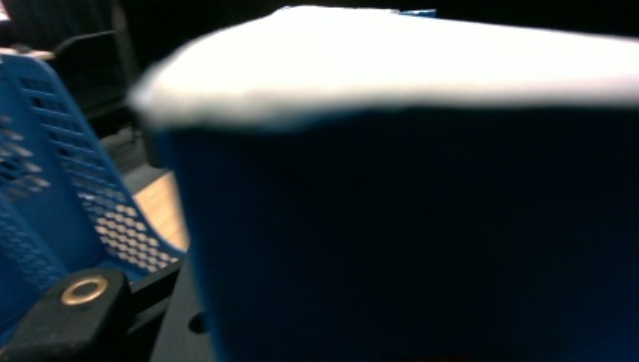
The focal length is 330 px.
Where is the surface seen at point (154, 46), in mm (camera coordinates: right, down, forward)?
(-664, -544, 1306)

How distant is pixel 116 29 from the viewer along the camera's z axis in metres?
1.264

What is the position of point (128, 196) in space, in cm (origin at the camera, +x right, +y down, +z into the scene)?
(-19.3, 1.6, 32.9)

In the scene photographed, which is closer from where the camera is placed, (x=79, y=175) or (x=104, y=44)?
(x=79, y=175)

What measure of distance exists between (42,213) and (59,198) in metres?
0.022

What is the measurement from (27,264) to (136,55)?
119.4 centimetres

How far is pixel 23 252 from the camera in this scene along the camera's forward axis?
0.993ft

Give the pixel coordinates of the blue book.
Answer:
[407,227]

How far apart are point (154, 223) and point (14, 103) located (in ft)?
0.806

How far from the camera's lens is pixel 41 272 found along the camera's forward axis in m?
0.309

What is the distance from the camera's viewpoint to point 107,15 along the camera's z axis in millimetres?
2178

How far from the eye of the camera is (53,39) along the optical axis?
1.936m

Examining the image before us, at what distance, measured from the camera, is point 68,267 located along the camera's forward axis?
0.400m

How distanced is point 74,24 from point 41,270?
2385mm

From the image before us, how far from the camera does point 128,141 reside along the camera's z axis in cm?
218.0

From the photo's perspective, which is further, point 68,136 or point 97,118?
point 97,118

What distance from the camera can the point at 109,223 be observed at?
15.27 inches

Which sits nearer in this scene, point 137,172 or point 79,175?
point 79,175
